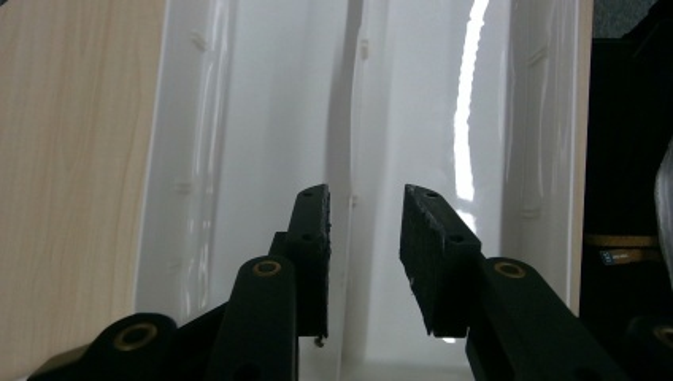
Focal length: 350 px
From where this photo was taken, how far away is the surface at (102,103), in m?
0.29 meters
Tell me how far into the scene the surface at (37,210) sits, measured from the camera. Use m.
0.29 meters
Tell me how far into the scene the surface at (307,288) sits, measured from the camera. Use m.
0.08 meters
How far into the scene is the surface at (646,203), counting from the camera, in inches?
13 inches
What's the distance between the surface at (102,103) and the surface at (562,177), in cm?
38 centimeters
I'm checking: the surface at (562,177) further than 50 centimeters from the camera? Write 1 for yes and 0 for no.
0
